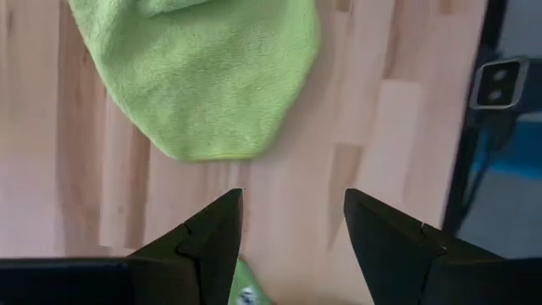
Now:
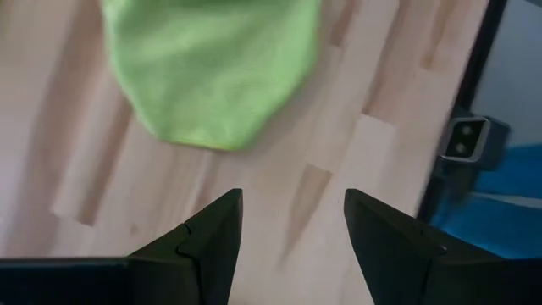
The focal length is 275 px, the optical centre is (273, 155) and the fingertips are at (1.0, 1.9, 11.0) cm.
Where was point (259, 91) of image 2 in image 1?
[269, 88]
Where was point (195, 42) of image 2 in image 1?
[189, 53]
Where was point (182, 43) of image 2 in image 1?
[176, 58]
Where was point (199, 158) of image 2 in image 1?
[227, 170]
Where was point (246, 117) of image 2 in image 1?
[262, 118]
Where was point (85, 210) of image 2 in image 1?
[131, 237]
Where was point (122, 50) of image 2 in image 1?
[117, 82]
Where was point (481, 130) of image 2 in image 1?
[518, 71]
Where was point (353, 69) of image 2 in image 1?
[366, 32]
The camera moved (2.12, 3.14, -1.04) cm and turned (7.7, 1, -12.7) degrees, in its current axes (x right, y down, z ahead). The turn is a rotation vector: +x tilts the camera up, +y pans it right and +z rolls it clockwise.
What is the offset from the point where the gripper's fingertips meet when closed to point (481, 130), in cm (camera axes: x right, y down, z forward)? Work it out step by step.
Same point in image 1: (518, 71)
Lens distortion: small
Without the rotation = (518, 71) rotated by (-7.7, -1, 12.7) degrees = (513, 164)
Shift in y = 164 - 130 = 34 px
Pixels from centre = 164 - 155 = 9 px
Depth = (focal length * move down - pixels from centre * move ahead) / shift = (275 * 3.14 - 9 * (-1.04)) / 34 = (863.5 - (-9.36)) / 34 = 872.86 / 34 = 25.7 cm
Right of the camera ~ 19.7 cm
Down from the camera ~ -2.4 cm
From the fingertips = (right, down, depth) - fingertips = (19.7, -2.4, 25.7) - (1.0, 1.9, 11.0) = (18.7, -4.3, 14.7) cm
Is that point where the fingertips would close? no
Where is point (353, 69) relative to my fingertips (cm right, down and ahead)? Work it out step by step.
Same point in image 1: (366, 32)
Lens distortion: small
Without the rotation = (366, 32) rotated by (-7.7, -1, 12.7) degrees = (376, 96)
Shift in y = 96 - 69 = 27 px
Pixels from centre = 96 - 155 = -59 px
Depth = (focal length * move down - pixels from centre * move ahead) / shift = (275 * 3.14 - (-59) * (-1.04)) / 27 = (863.5 - 61.36) / 27 = 802.14 / 27 = 29.7 cm
Right of the camera = (x - centre x) * depth / focal length = (353 - 273) * 29.7 / 275 = 8.6 cm
Down from the camera = (y - centre y) * depth / focal length = (69 - 155) * 29.7 / 275 = -9.3 cm
From the fingertips = (right, down, depth) - fingertips = (8.6, -9.3, 29.7) - (1.0, 1.9, 11.0) = (7.6, -11.2, 18.7) cm
Is that point where the fingertips would close? no
